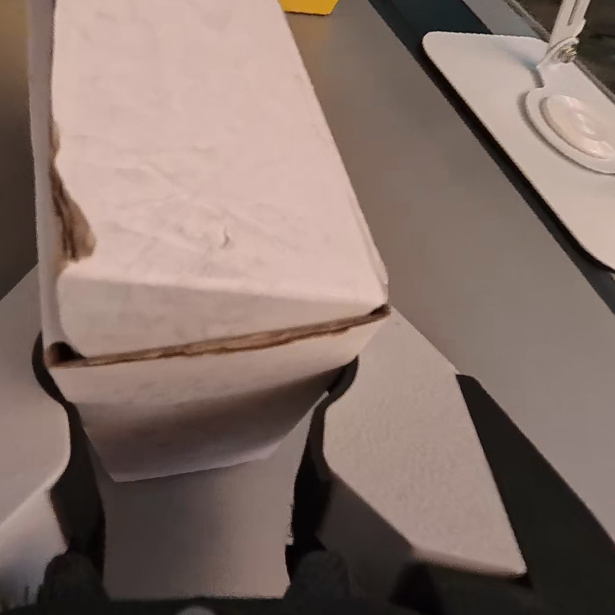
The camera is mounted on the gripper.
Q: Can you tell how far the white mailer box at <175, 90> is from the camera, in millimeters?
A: Around 73 mm
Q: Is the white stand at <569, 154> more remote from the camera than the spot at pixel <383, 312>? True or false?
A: True
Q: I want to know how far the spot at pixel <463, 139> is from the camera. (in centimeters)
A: Around 34.9 cm
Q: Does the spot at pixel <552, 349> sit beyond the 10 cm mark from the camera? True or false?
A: True
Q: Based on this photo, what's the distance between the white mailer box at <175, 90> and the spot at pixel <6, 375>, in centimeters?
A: Around 5.7 cm
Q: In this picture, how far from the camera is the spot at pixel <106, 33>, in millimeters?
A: Around 70 mm
